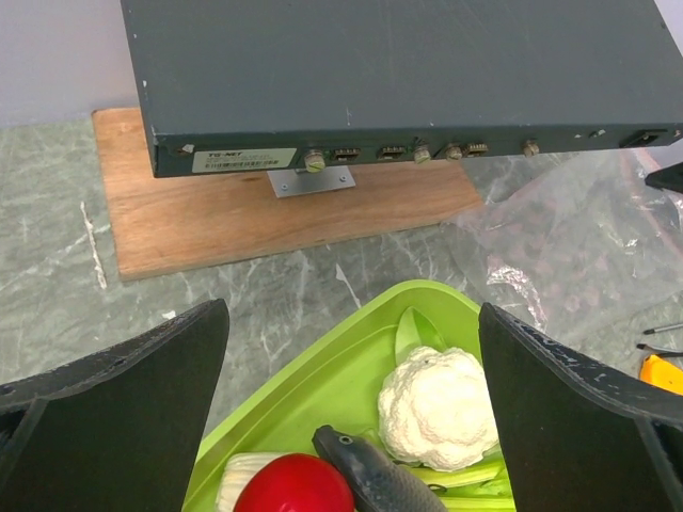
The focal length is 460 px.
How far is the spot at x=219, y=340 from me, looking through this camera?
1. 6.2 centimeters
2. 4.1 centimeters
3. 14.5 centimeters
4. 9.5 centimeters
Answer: 3
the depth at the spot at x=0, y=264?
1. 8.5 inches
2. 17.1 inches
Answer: 2
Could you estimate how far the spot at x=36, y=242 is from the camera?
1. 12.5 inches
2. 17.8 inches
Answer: 2
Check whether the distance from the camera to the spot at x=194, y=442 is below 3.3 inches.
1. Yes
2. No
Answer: 2
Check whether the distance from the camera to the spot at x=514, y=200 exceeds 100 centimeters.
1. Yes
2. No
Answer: 2
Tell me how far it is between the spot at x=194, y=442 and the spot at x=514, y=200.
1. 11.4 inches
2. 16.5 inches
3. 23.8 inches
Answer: 3
